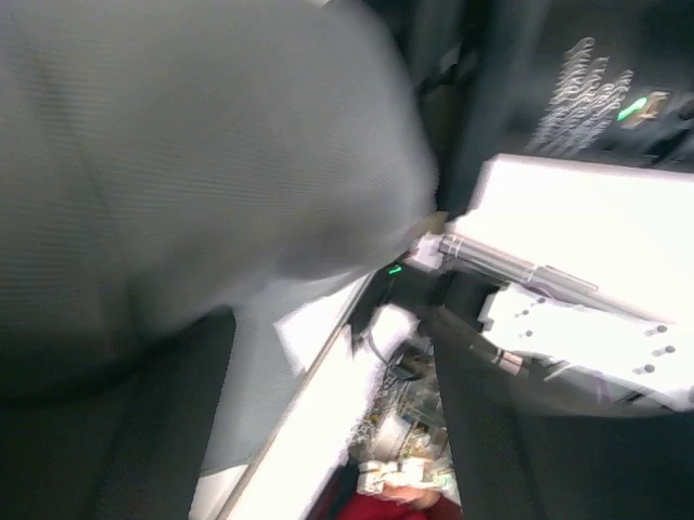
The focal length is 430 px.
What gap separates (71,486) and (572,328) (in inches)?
16.61

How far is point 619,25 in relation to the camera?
0.10 meters

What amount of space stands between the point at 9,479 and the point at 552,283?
0.82 m

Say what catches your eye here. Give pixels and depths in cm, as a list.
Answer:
- grey cloth (195, 141): 8.4 cm

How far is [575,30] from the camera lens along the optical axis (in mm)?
98

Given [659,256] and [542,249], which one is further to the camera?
[542,249]

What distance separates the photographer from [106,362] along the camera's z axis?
8.9 centimetres

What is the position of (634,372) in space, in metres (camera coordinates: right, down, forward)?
(0.247, 0.093, 0.355)

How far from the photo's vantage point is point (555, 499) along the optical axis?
63 mm

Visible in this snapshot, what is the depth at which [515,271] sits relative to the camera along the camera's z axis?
30.81 inches

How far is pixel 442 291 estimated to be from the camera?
0.49m

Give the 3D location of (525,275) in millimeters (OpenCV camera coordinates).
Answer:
(330, 22, 776)

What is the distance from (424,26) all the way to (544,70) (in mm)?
31

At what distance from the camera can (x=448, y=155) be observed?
0.12m

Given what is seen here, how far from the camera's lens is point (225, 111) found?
86 millimetres

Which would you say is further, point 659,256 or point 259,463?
point 659,256

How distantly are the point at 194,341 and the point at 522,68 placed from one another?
0.351 ft

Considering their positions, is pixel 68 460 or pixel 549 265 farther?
pixel 549 265
